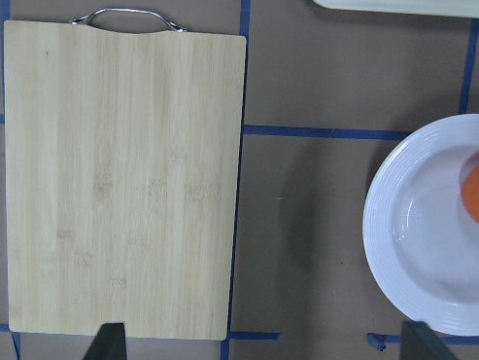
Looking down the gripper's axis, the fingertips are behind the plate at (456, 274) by 0.342m.
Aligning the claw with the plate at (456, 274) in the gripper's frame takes 0.248m to the right and 0.098m down.
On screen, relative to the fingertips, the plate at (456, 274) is higher.
